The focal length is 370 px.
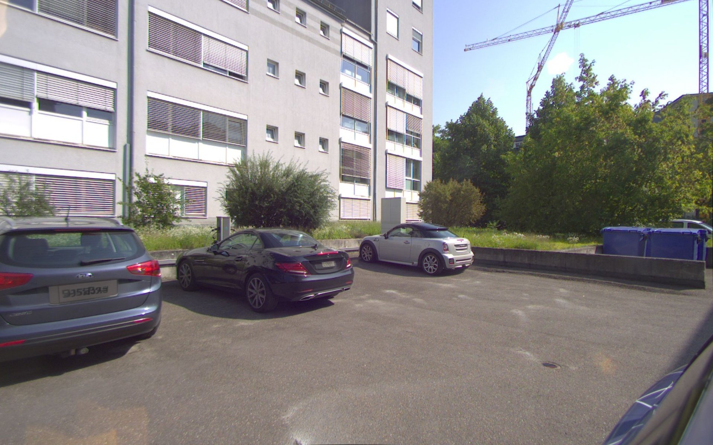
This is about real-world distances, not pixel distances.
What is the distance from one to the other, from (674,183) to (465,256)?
11.6 m

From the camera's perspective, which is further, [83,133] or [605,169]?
[605,169]

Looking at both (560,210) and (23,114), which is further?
(560,210)

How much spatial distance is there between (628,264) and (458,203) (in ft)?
43.6

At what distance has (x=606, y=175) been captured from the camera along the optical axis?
1673 cm

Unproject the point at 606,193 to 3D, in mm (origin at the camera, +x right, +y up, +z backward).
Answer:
(12015, 1117, -17395)

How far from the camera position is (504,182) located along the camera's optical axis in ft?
114

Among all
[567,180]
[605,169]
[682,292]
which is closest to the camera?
[682,292]

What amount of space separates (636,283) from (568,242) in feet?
16.8

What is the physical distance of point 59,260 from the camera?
3.62m

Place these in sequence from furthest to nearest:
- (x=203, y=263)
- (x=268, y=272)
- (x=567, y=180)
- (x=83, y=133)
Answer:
(x=567, y=180)
(x=83, y=133)
(x=203, y=263)
(x=268, y=272)

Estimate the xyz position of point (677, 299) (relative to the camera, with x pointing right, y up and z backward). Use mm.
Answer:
(6122, -1478, -6928)

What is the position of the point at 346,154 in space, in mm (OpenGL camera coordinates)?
(-345, 4143, -24709)

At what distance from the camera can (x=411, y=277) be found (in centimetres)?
946

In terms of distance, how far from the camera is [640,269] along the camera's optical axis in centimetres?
865

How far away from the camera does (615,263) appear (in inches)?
356

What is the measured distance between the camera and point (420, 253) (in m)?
10.4

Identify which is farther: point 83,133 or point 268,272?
point 83,133

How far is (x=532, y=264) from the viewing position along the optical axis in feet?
34.4

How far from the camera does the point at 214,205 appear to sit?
1547 centimetres

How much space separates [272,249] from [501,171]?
33.4 m

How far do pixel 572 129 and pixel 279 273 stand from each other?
17.0 metres

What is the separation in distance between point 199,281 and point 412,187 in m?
21.1
